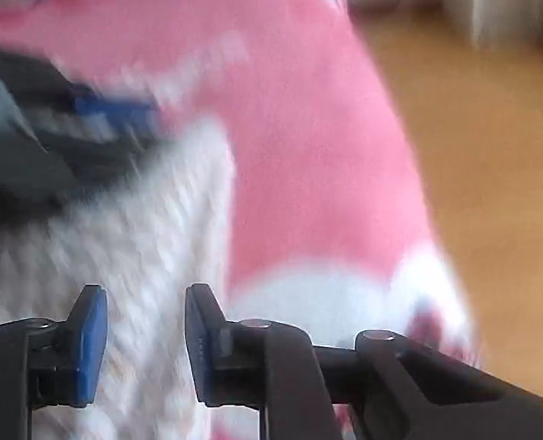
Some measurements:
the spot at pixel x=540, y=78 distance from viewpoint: 1289 mm.
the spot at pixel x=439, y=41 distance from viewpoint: 1481 mm.
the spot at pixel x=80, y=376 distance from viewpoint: 89 mm.
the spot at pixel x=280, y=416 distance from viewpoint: 71 mm.
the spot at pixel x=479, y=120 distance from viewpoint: 1189 mm.
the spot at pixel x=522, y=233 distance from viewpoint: 936 mm.
